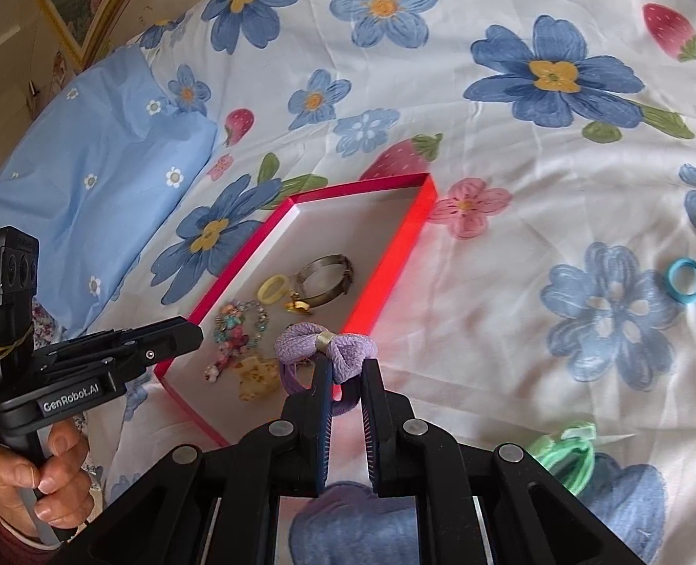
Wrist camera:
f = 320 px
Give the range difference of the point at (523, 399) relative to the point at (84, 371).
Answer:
4.0 centimeters
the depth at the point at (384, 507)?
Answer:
13.2 centimeters
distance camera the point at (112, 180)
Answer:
62.8 centimeters
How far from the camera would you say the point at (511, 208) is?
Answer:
24.1 centimeters
